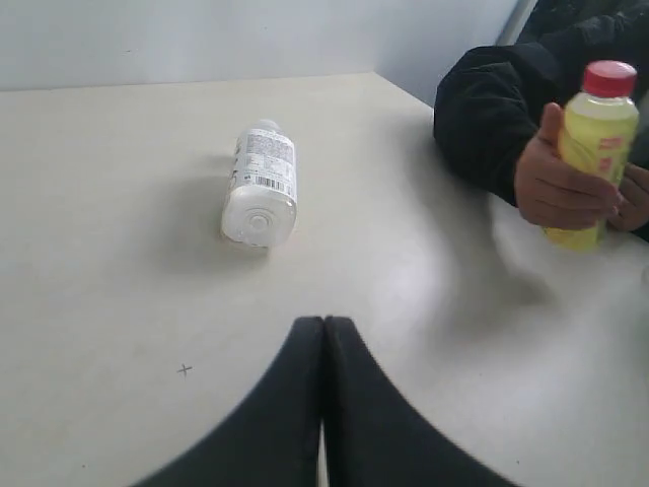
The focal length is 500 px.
Where in the image do you see a dark sleeve, and how far from the camera (in m)? <487, 112>, 0.604 m
how much further back is the surface at <642, 32> compared to the yellow red-capped bottle at pixel <598, 142>
I need it in m. 0.272 m
What distance is the surface at <98, 355> from the camera at (m)? 0.322 m
